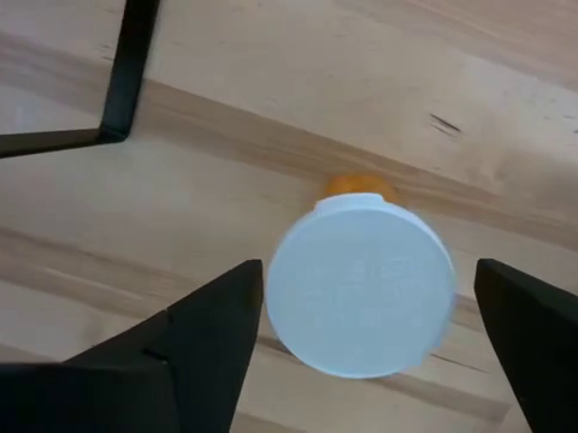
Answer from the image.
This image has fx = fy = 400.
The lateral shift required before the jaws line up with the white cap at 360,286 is 0.6cm to the left.
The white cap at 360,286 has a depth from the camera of 8.9cm.
